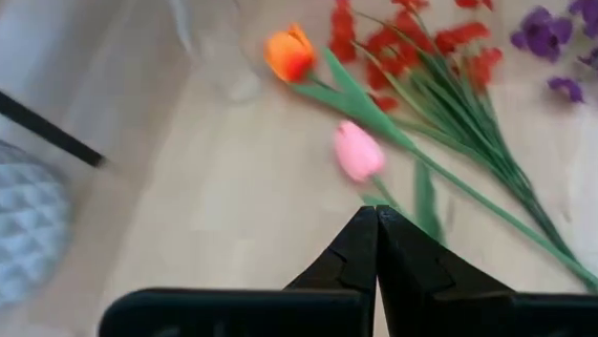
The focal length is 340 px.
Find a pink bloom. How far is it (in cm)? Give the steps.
Pixel: (358, 150)
Opposite edges: (338, 128), (374, 174)
Size in pixels = sqrt((374 - 338)**2 + (174 - 128)**2) = 58 px
Real size ~ 4.3 cm
Distance = focal length * real size / size in pixels = 340 * 4.3 / 58 = 25.2 cm
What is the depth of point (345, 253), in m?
0.072
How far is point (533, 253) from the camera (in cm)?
24.6
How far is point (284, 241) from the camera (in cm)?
25.0
